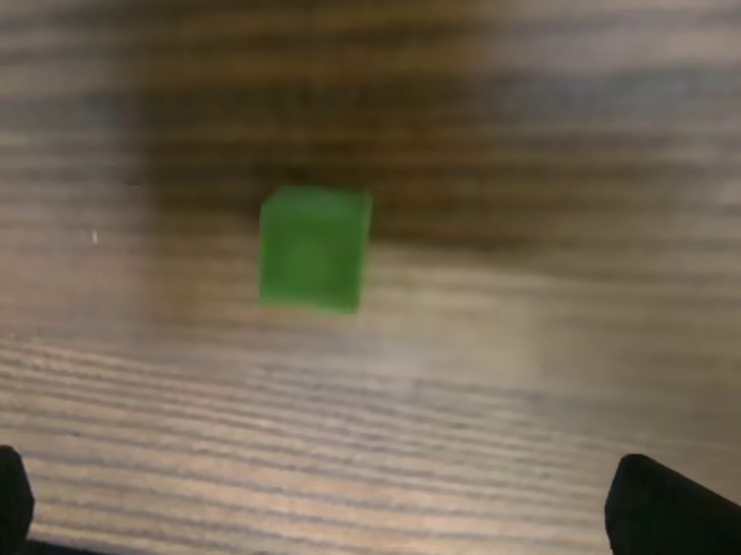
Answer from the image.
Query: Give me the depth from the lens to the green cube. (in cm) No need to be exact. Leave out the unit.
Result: 14
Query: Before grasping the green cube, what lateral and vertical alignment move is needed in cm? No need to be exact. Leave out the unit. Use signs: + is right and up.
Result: (+0, +2)
